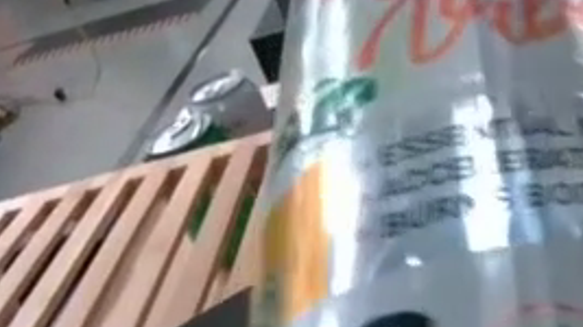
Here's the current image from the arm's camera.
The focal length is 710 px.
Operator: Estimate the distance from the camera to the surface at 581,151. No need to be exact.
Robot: The camera is 62 millimeters from the surface at 581,151.
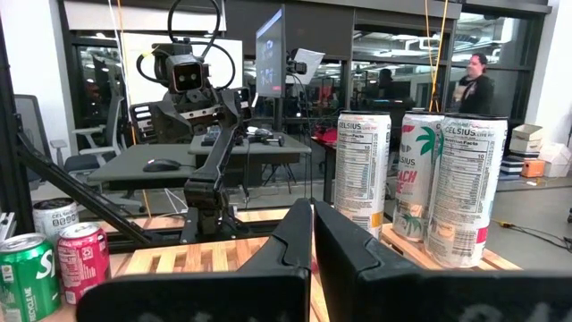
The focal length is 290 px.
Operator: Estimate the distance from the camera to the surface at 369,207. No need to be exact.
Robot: The camera is 313 millimeters from the surface at 369,207.
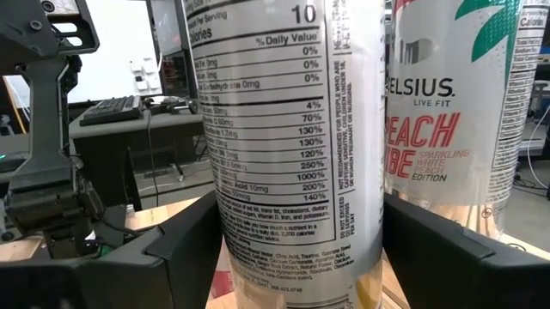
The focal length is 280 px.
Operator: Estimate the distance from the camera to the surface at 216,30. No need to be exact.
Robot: The camera is 65 millimeters from the surface at 216,30.
